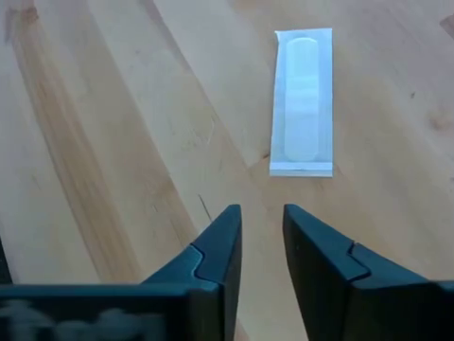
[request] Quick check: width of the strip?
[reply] A gripper closing on the strip needs an opening of about 1.3 inches.
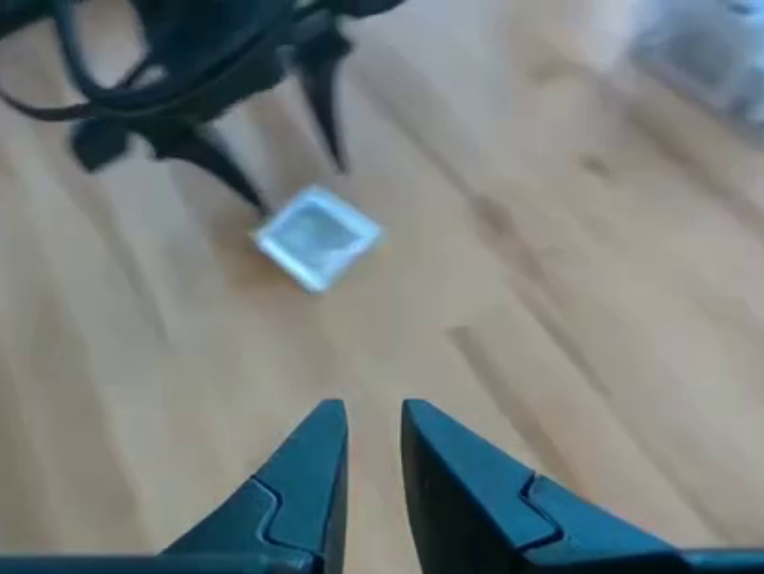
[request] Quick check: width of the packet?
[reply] A gripper closing on the packet needs an opening of about 2.2 inches.
